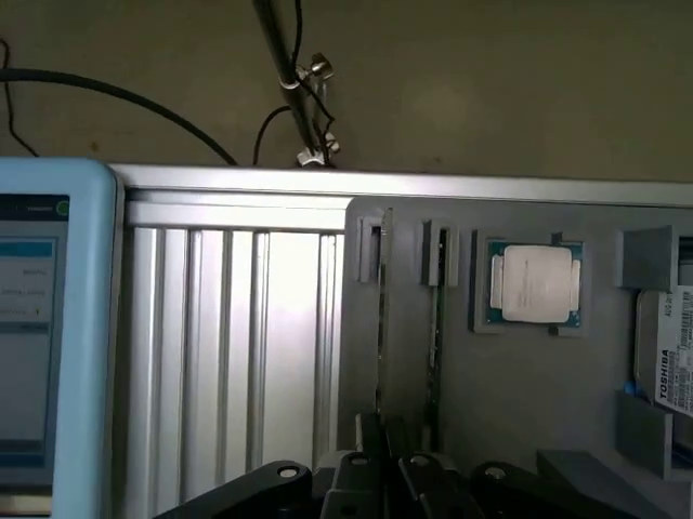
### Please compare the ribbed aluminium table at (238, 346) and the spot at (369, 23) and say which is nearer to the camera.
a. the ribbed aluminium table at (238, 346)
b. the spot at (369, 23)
a

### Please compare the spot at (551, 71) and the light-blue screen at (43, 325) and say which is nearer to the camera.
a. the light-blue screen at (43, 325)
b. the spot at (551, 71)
a

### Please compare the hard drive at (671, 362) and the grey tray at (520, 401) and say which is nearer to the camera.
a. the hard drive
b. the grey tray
a

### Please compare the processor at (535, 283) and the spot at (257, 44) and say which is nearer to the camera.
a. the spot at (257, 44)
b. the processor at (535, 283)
b

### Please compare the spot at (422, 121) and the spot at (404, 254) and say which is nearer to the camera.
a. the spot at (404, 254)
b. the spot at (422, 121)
a

